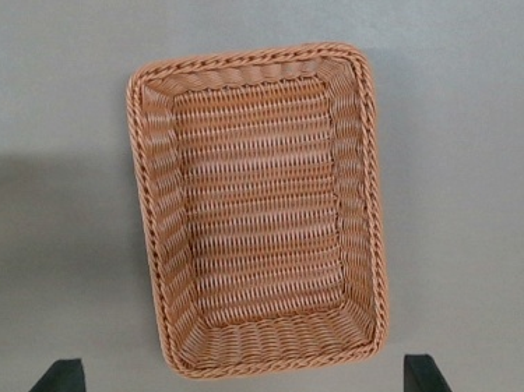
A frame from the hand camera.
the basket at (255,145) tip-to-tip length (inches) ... 13
